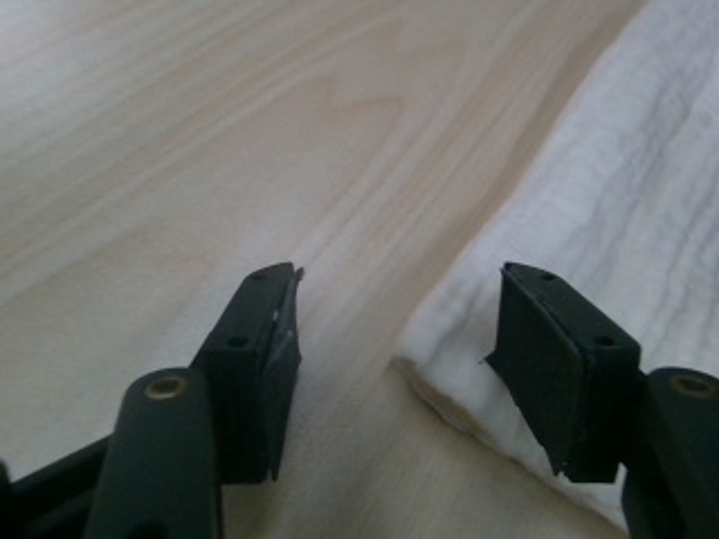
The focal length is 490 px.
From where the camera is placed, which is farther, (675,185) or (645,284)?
(675,185)

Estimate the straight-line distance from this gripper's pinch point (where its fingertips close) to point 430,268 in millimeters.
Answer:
22

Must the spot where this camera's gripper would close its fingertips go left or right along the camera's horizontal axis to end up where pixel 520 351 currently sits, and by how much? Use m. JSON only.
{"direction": "right", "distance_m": 0.021}

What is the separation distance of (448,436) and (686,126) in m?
0.155

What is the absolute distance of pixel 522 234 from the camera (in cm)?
13.8

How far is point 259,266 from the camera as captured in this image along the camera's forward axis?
0.394ft

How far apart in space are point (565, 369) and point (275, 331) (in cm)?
4.5

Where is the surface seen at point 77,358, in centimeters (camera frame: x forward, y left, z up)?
(10.2, 6.0, -1.9)

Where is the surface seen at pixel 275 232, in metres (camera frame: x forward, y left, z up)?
(0.125, 0.022, 0.010)

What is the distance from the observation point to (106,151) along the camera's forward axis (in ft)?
0.410

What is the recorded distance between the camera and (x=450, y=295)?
118 mm

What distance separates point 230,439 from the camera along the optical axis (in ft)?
0.236

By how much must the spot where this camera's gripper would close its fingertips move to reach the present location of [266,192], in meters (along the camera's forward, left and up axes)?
(0.016, 0.032, 0.028)

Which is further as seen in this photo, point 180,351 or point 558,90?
point 558,90

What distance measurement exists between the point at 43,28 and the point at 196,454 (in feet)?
0.471

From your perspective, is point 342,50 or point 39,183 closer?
point 39,183

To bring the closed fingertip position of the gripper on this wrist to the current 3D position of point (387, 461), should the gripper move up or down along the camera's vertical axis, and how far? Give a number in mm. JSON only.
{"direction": "down", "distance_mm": 34}

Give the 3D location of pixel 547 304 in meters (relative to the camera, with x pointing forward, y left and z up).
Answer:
(0.082, -0.031, -0.006)

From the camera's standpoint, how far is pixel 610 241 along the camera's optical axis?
0.149 m

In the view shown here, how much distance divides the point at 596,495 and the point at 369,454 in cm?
5.0

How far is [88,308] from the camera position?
0.107 meters

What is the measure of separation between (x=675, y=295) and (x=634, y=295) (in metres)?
0.015

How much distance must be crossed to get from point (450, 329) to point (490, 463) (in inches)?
1.34

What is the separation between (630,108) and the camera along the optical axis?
174 millimetres

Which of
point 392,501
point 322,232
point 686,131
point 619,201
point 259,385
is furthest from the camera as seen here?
point 686,131

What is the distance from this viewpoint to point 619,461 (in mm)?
74

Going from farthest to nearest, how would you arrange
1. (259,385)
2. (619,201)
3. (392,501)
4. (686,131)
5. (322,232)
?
1. (686,131)
2. (619,201)
3. (322,232)
4. (392,501)
5. (259,385)
